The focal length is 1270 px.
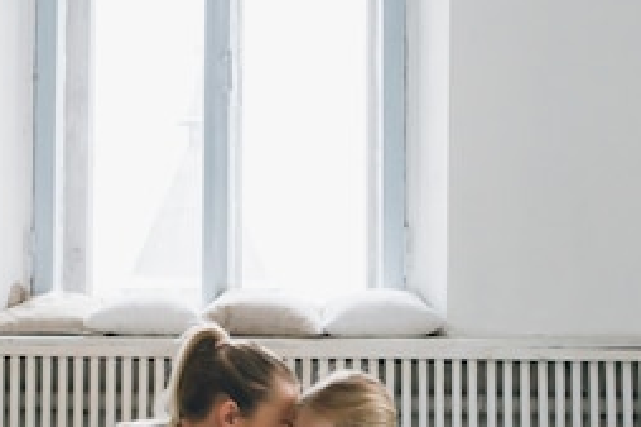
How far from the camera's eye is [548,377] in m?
3.85

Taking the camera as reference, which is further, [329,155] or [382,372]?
[329,155]

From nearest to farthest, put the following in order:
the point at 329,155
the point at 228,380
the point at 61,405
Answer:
the point at 228,380, the point at 61,405, the point at 329,155

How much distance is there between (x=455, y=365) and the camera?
150 inches

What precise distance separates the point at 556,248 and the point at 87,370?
4.89 feet

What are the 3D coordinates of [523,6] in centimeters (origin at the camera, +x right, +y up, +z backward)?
(62, 64, -404)

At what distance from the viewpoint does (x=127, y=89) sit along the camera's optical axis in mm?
4663

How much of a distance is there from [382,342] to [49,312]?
1.09 metres

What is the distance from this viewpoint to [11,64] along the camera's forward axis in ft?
14.5

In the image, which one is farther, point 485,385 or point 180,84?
point 180,84

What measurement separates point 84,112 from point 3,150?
454 mm

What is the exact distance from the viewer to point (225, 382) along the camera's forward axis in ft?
7.92

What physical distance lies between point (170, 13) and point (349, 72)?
2.28 ft

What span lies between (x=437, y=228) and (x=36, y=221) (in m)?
1.45

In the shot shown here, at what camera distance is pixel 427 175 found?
4.33m

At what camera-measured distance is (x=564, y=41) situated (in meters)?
4.02

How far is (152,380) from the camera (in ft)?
12.6

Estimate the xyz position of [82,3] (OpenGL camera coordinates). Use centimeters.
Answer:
(-89, 78, -469)

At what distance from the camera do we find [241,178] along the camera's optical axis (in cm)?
459

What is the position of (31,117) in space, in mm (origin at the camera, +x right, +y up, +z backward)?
(-1054, 352, -4567)

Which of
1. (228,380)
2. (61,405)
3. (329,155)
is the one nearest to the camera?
(228,380)

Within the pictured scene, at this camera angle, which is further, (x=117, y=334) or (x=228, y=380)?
(x=117, y=334)

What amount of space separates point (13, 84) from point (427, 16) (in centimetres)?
146
